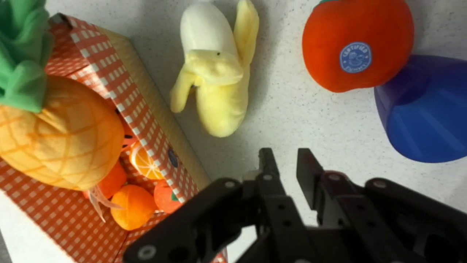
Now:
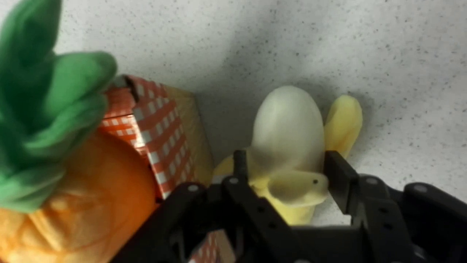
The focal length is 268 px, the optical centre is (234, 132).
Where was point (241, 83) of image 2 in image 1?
[172, 14]
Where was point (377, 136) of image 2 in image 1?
[281, 29]
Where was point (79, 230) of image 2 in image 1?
[74, 121]
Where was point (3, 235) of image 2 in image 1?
[24, 132]
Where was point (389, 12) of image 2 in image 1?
out of view
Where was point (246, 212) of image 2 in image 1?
on the gripper
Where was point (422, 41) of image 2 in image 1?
out of view
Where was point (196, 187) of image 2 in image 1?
on the gripper
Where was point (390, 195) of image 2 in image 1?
on the gripper
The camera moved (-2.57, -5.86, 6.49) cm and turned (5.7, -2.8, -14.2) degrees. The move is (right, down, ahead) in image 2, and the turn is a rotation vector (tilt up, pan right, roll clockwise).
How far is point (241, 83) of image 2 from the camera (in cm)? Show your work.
Match in image 1: (172, 14)
Lens distortion: small
With the camera's turn undone = (172, 14) rotated by (-5.7, 2.8, 14.2) degrees = (214, 36)
Shift in y = 36 - 83 = -47 px
Pixels from centre = 36 - 132 = -96 px
Depth = (focal length × move down - pixels from centre × move ahead) / shift = (268 × (-5.86) - (-96) × 6.49) / (-47) = (-1570.48 - (-623.04)) / (-47) = -947.44 / (-47) = 20.2 cm
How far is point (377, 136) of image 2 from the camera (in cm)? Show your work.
Match in image 1: (281, 29)
Lens distortion: small
With the camera's turn undone = (281, 29) rotated by (-5.7, 2.8, 14.2) degrees = (313, 73)
Shift in x = 313 - 377 = -64 px
Pixels from centre = 313 - 234 = 79 px
Depth = (focal length × move right - pixels from centre × move ahead) / shift = (268 × (-2.57) - 79 × 6.49) / (-64) = (-688.76 - 512.71) / (-64) = -1201.47 / (-64) = 18.8 cm
